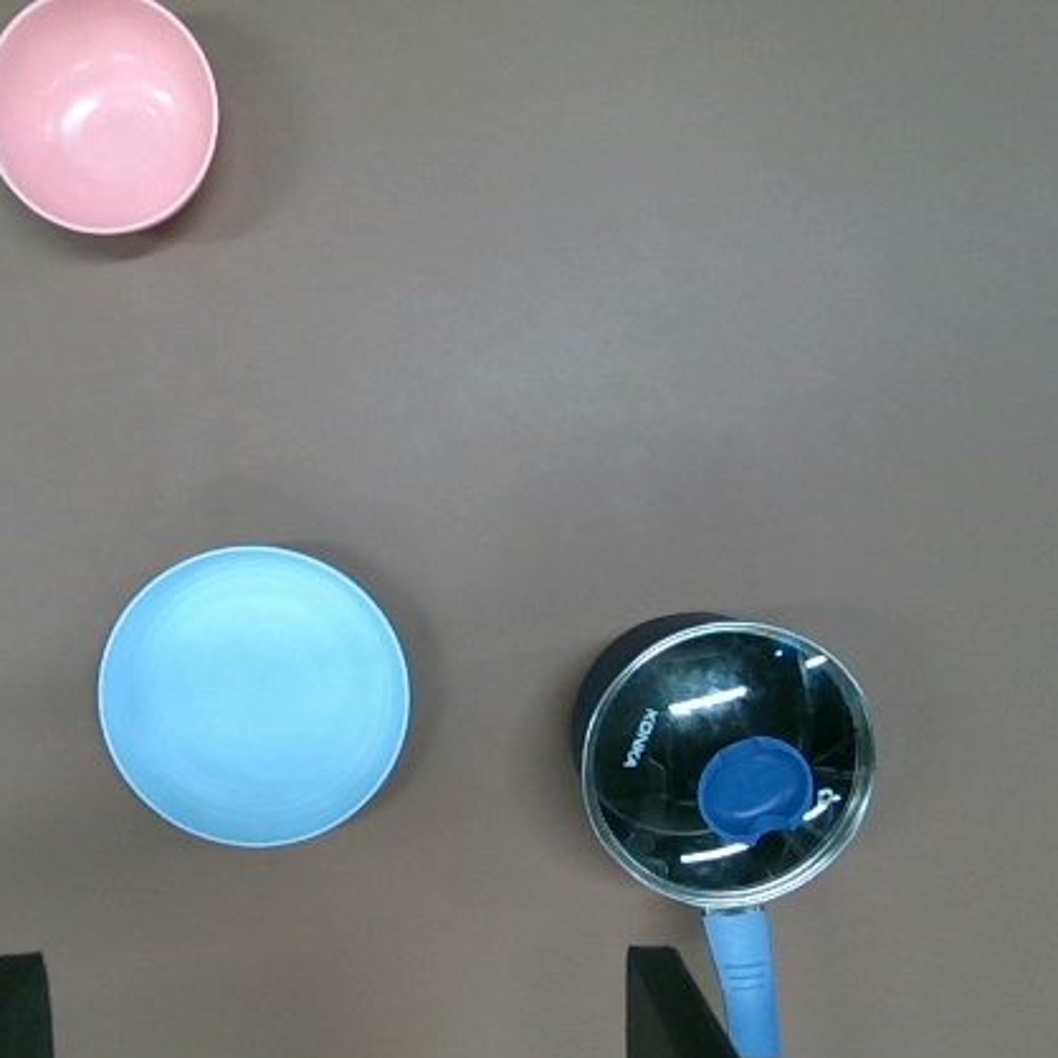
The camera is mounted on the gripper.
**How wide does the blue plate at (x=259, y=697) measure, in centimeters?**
approx. 19.9 cm

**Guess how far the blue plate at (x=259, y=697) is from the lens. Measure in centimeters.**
approx. 65.0 cm

